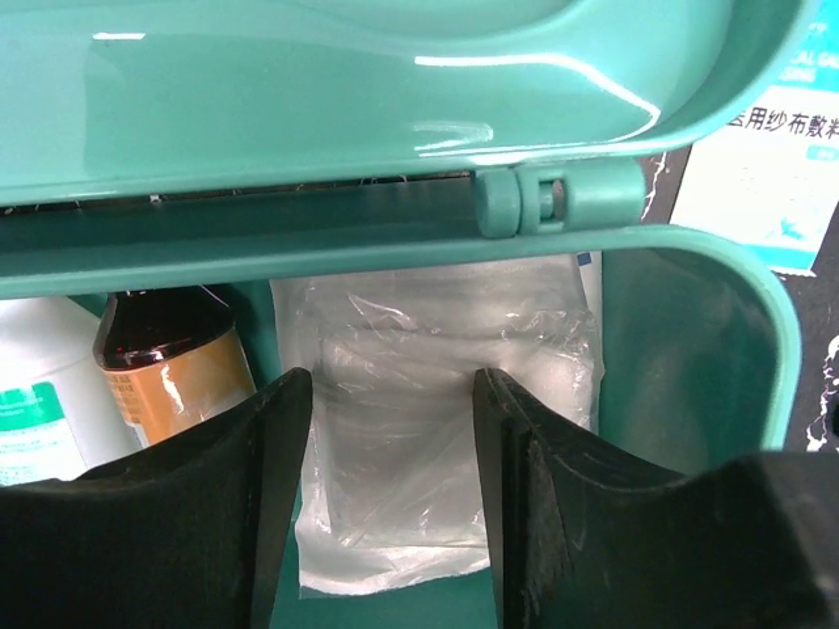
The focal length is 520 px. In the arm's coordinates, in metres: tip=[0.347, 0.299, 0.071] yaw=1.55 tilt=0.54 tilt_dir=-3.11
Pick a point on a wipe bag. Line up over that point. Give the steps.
Wipe bag: pixel (391, 343)
Spot straight below the gripper: (392, 377)
Offset right in the picture ≈ 0.000 m
Offset up in the picture ≈ 0.013 m
Picture right, in the arm's axes = (cos(yaw), sin(yaw)) = (cos(1.55), sin(1.55)) = (0.021, 1.000)
Picture up, in the arm's axes = (-sin(yaw), cos(yaw)) = (-1.000, 0.021)
Move = offset right × picture right + offset up × picture up = 0.000 × (0.021, 1.000) + 0.013 × (-1.000, 0.021) = (-0.013, 0.000) m
Goal = tip + move = (0.347, 0.299) + (-0.013, 0.000) = (0.334, 0.299) m
Length of the move = √((-0.013)² + 0.000²) = 0.013 m
Lined up to begin with (within 0.02 m)? 0.013 < 0.02, so yes
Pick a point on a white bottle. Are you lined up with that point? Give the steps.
White bottle: pixel (62, 426)
Spot straight below the gripper: (392, 377)
Offset right in the picture ≈ -0.109 m
Offset up in the picture ≈ -0.023 m
Picture right, in the arm's axes = (cos(yaw), sin(yaw)) = (cos(1.55), sin(1.55)) = (0.021, 1.000)
Picture up, in the arm's axes = (-sin(yaw), cos(yaw)) = (-1.000, 0.021)
Move = offset right × picture right + offset up × picture up = -0.109 × (0.021, 1.000) + (-0.023) × (-1.000, 0.021) = (0.021, -0.109) m
Goal = tip + move = (0.347, 0.299) + (0.021, -0.109) = (0.368, 0.190) m
Length of the move = √(0.021² + (-0.109)²) = 0.111 m
Lined up (within 0.02 m)? 0.111 ≥ 0.02, so no
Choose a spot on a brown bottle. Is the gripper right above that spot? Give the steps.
Brown bottle: pixel (167, 347)
Spot straight below the gripper: (392, 377)
Offset right in the picture ≈ -0.069 m
Offset up in the picture ≈ 0.005 m
Picture right, in the arm's axes = (cos(yaw), sin(yaw)) = (cos(1.55), sin(1.55)) = (0.021, 1.000)
Picture up, in the arm's axes = (-sin(yaw), cos(yaw)) = (-1.000, 0.021)
Move = offset right × picture right + offset up × picture up = -0.069 × (0.021, 1.000) + 0.005 × (-1.000, 0.021) = (-0.006, -0.069) m
Goal = tip + move = (0.347, 0.299) + (-0.006, -0.069) = (0.341, 0.230) m
Length of the move = √((-0.006)² + (-0.069)²) = 0.069 m
Lined up (within 0.02 m)? 0.069 ≥ 0.02, so no
